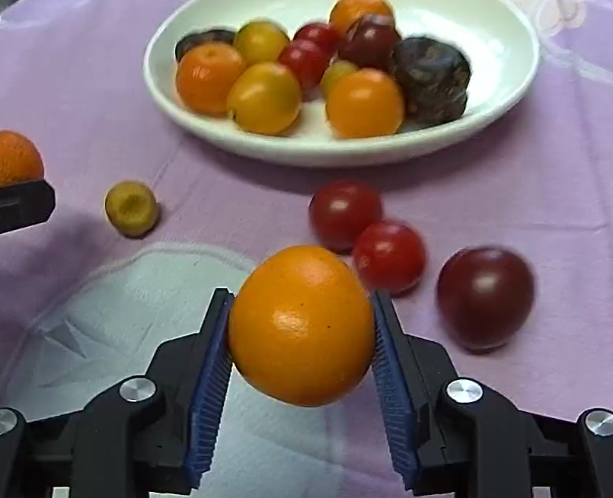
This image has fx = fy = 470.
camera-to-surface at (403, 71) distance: 21cm.
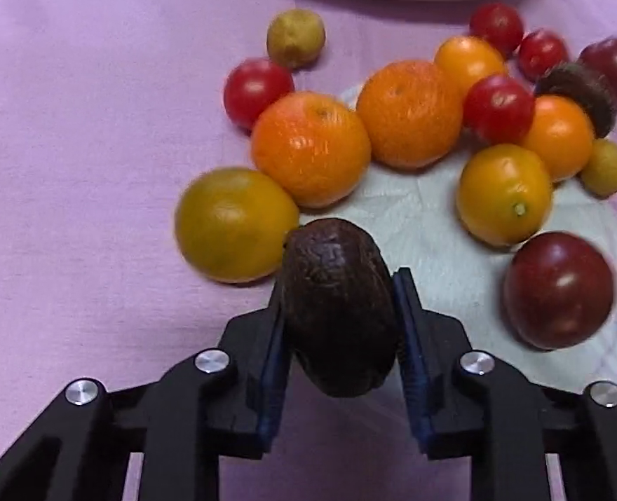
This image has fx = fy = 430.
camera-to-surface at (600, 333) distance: 14cm.
